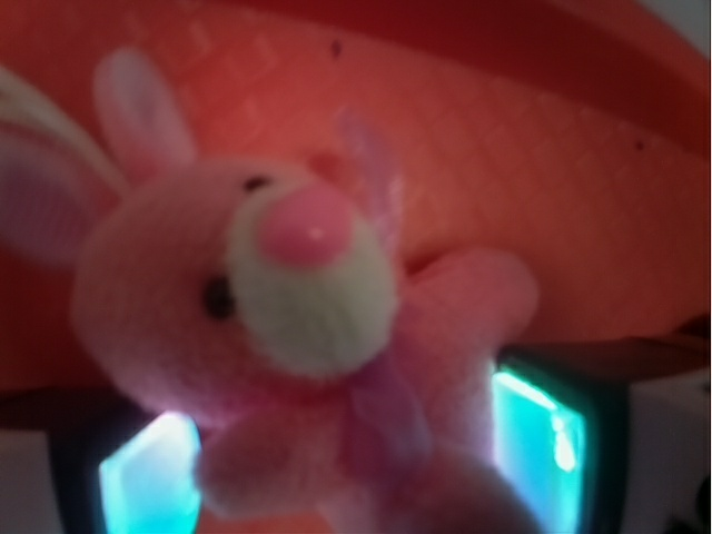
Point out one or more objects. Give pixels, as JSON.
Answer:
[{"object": "pink bunny", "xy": [279, 322]}]

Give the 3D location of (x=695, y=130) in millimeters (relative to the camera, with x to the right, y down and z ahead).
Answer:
(88, -35, 79)

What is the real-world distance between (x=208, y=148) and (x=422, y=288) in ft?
0.145

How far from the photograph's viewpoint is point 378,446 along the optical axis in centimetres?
5.8

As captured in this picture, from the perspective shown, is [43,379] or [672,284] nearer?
[43,379]

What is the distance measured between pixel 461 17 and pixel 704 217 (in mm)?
81

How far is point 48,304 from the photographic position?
0.060 meters

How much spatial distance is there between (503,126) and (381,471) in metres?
0.068

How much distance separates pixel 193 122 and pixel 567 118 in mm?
75

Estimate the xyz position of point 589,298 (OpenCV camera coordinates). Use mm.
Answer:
(55, 6, 77)

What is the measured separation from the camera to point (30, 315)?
60mm

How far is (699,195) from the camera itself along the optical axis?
0.273ft

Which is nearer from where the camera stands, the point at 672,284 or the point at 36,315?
the point at 36,315

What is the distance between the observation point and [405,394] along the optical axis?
0.061 meters

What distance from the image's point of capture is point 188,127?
6.0cm

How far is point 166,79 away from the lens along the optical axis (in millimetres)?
60

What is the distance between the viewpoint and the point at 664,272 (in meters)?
0.081
